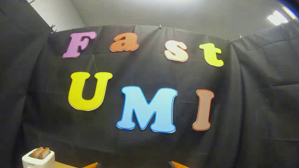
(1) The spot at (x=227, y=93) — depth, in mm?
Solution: The spot at (x=227, y=93) sits about 743 millimeters away.
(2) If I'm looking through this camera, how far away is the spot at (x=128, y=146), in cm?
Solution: Its depth is about 61.3 centimeters.
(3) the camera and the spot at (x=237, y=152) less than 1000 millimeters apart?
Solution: yes
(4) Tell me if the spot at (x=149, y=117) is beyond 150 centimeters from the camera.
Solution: no
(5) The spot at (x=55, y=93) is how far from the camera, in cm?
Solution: 66.7 centimeters.
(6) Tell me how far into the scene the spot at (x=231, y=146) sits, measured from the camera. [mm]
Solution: Estimated at 623 millimeters.
